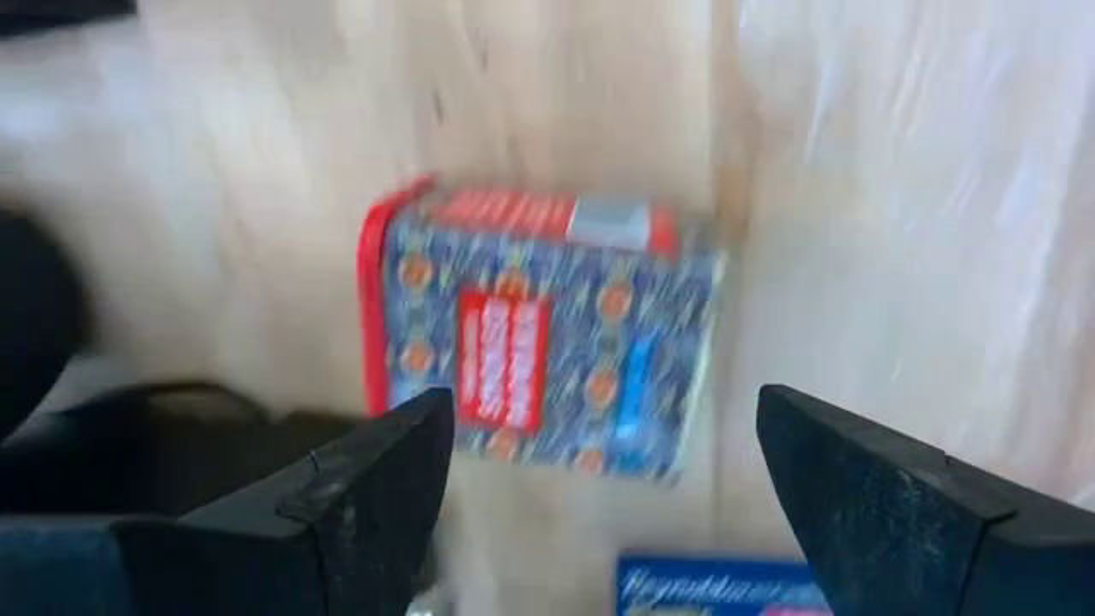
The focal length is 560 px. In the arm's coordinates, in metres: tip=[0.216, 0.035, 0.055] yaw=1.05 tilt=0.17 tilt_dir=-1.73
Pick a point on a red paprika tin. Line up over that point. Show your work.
Red paprika tin: at (539, 331)
Where the gripper would land: (609, 363)
Error right in the picture ≈ -0.016 m
Error up in the picture ≈ 0.007 m
Picture right, in the arm's axes = (cos(yaw), sin(yaw)) = (cos(1.05), sin(1.05)) = (0.498, 0.867)
Picture up, in the arm's axes = (-sin(yaw), cos(yaw)) = (-0.867, 0.498)
Move = error right * picture right + error up * picture up = -0.016 * (0.498, 0.867) + 0.007 * (-0.867, 0.498) = (-0.014, -0.010) m
Goal = tip + move = (0.216, 0.035) + (-0.014, -0.010) = (0.202, 0.025) m
Distance to move = sqrt((-0.014)^2 + (-0.010)^2) = 0.017 m
Lined up to begin with (within 0.02 m)? 0.017 < 0.02, so yes
